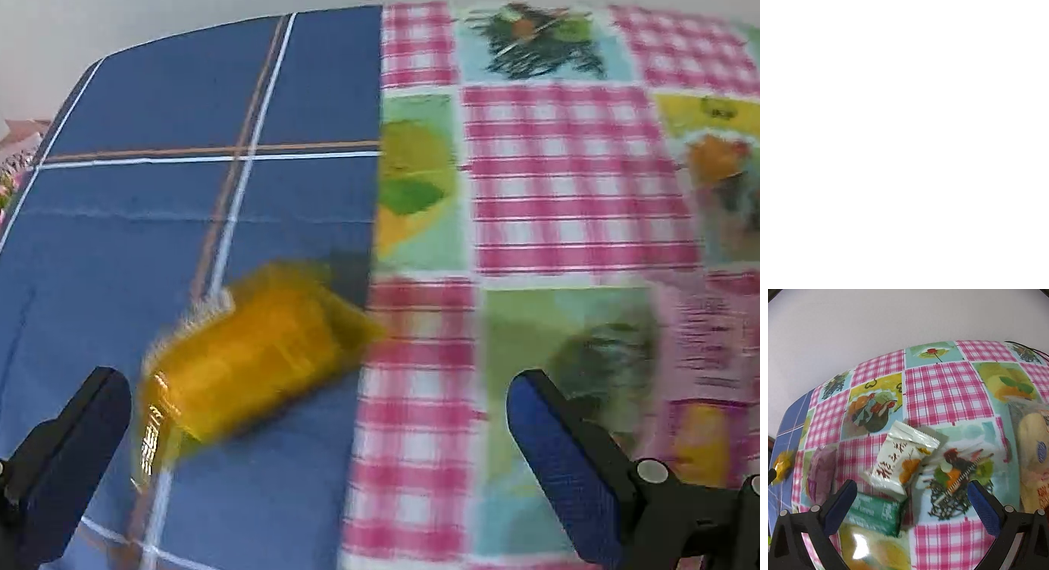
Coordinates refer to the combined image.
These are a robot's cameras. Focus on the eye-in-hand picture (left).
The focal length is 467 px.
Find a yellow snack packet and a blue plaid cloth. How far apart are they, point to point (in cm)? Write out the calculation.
Yellow snack packet: pixel (249, 366), depth ~ 16.7 cm
Blue plaid cloth: pixel (182, 99), depth ~ 32.6 cm
Gap in the image plane ~ 17.0 cm
Depth gap = 32.6 - 16.7 = 15.9 cm
Distance = sqrt(gap in the image plane**2 + depth gap**2) = sqrt(17.0**2 + 15.9**2) = 23.3 cm
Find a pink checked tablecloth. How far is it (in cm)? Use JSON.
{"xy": [567, 175], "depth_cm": 21.5}
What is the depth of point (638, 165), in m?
0.206
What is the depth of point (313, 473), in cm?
17.8
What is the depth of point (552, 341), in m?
0.180
